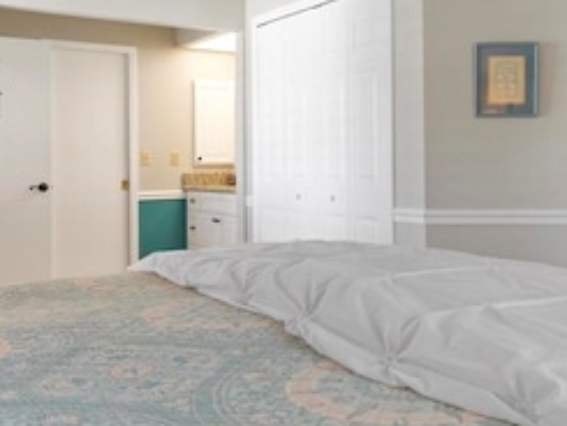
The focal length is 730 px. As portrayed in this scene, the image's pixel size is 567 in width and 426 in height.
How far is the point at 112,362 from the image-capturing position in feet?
4.38

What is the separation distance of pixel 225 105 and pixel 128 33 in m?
1.03

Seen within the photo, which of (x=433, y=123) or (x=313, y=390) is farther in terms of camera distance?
(x=433, y=123)

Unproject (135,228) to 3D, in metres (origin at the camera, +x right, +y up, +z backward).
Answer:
(-1.11, -0.10, -6.06)

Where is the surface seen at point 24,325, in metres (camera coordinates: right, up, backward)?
(-0.52, -0.22, -1.64)

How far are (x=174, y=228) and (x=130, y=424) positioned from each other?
17.8ft

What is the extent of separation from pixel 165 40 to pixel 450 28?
3.43 m

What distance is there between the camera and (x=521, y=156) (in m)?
3.39

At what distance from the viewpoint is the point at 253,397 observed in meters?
1.12

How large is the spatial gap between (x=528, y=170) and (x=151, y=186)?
375cm

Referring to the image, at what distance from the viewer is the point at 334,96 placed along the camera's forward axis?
14.0 feet

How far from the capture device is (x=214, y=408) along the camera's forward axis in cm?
107

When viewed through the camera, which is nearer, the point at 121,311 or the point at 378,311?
the point at 378,311

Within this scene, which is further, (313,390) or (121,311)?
(121,311)

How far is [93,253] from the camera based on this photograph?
19.5 feet

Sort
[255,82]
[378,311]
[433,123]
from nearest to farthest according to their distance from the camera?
[378,311] → [433,123] → [255,82]

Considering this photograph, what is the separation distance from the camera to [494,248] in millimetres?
3454

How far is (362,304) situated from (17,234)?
4.66 meters

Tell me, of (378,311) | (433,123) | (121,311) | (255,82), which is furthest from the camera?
(255,82)

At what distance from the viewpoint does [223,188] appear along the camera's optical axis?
5.80 m

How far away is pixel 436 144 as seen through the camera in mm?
3540

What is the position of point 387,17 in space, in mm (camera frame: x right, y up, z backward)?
(556, 1033, -3772)

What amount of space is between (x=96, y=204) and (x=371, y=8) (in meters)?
2.97
